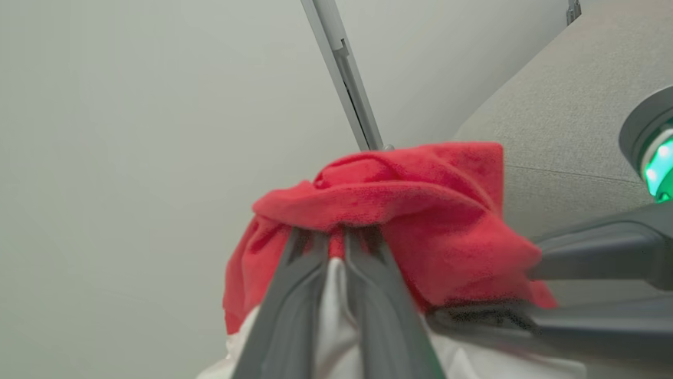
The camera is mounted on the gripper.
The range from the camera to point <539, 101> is 20.9 inches.
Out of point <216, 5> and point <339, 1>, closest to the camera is point <216, 5>.
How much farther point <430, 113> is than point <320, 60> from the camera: 9.7 inches.
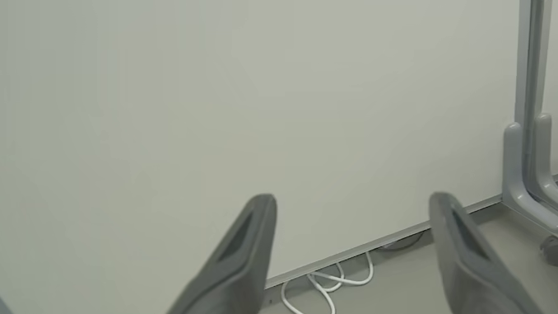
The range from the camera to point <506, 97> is 28.6 inches.
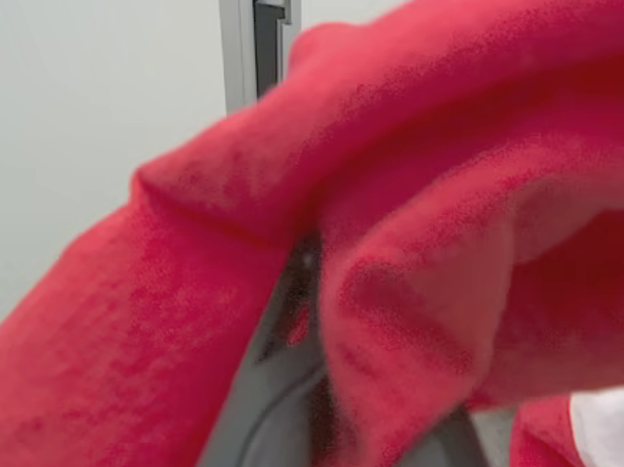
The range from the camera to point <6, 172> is 25.5 inches.
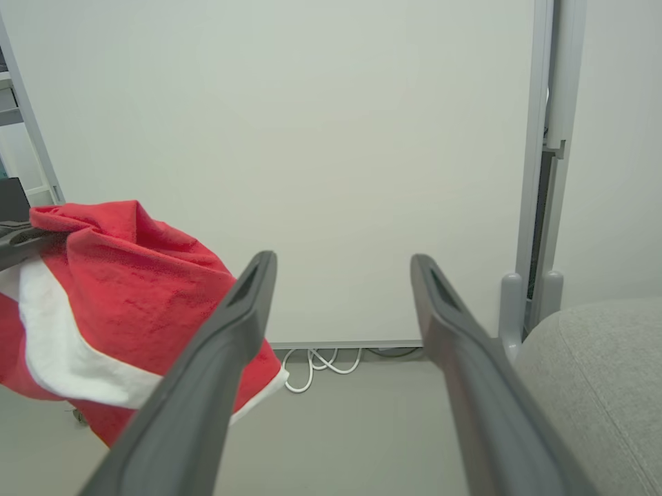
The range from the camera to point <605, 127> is 21.5 inches.
